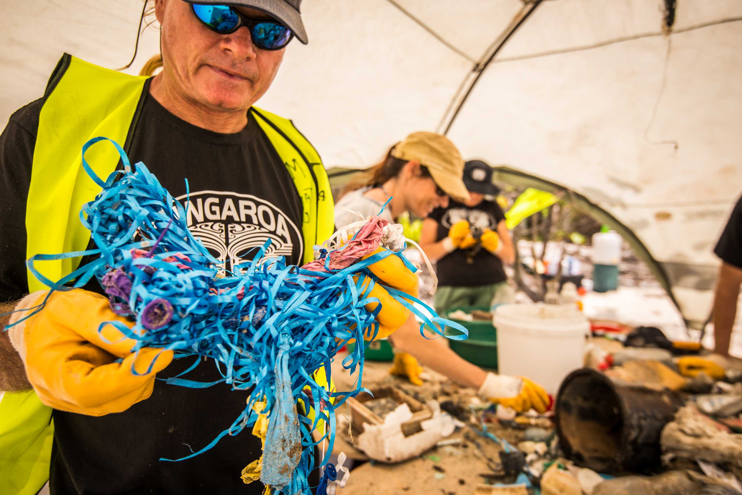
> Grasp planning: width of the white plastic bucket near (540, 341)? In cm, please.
About 26cm across.
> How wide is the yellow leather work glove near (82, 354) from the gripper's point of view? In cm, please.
14cm, roughly.
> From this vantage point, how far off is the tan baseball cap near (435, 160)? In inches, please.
56in or so.
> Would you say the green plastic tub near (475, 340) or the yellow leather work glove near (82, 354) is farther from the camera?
The green plastic tub, I'd say.
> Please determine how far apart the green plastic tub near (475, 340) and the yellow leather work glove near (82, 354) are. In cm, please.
I'd say 140cm.
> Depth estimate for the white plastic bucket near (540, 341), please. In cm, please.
The depth is 140cm.
